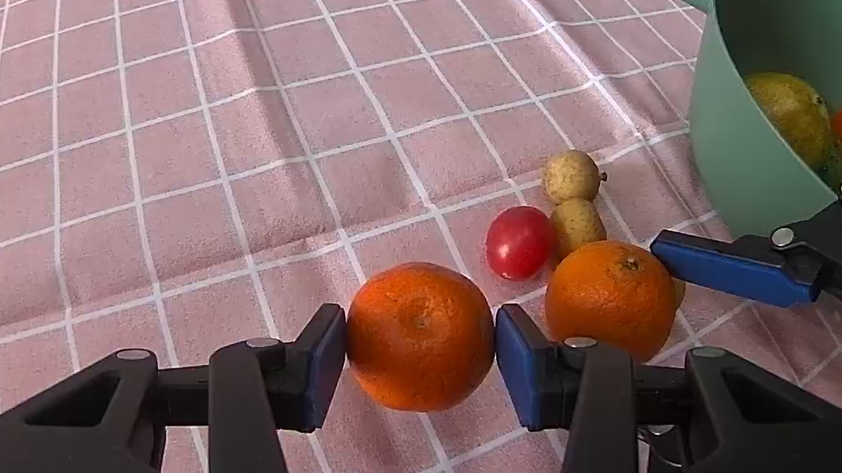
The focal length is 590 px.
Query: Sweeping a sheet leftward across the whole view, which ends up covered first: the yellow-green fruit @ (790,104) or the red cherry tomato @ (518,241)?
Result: The yellow-green fruit
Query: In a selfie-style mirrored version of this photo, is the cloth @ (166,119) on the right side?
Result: Yes
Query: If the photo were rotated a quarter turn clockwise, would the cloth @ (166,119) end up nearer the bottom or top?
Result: Top
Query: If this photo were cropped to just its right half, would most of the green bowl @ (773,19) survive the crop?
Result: Yes
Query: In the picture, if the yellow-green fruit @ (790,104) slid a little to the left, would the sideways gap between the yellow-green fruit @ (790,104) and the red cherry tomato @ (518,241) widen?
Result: No
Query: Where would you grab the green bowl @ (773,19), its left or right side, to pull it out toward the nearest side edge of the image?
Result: Right
